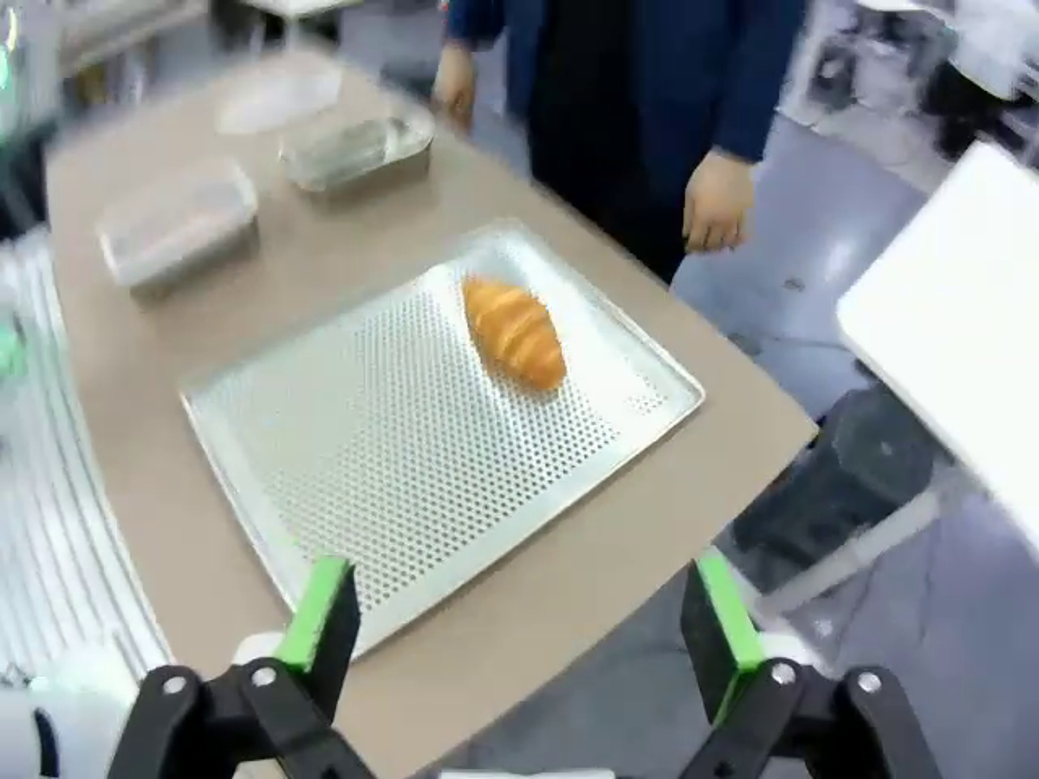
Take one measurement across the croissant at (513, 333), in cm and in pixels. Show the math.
True size ≈ 11.8 cm
Opposite edges: (492, 279), (536, 393)
Apparent size = sqrt((536 - 492)^2 + (393 - 279)^2) = 122 px
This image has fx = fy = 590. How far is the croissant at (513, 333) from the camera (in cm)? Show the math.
Depth = focal length * true size / apparent size = 590 * 11.8 / 122 = 57.1 cm
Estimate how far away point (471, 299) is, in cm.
55.8
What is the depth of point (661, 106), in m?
0.735
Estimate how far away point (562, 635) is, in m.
0.423
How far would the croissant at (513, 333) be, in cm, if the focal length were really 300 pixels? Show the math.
Depth = focal length * true size / apparent size = 300 * 11.8 / 122 = 29.0 cm
